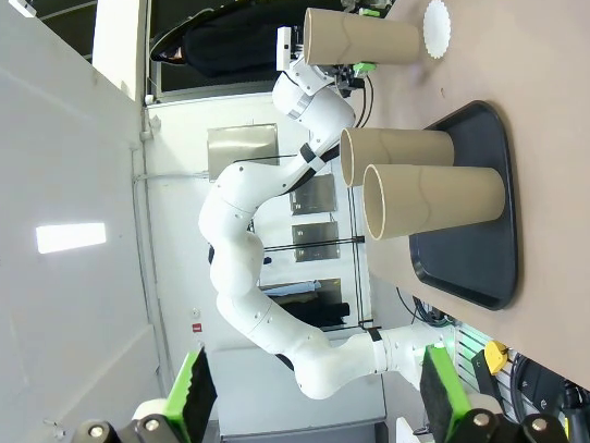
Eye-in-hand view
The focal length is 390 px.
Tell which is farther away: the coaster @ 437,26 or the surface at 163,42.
The surface at 163,42, it's more distant.
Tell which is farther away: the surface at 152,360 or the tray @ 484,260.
The surface at 152,360, it's more distant.
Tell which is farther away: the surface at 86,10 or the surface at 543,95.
The surface at 86,10, it's more distant.
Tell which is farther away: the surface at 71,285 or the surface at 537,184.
The surface at 71,285, it's more distant.
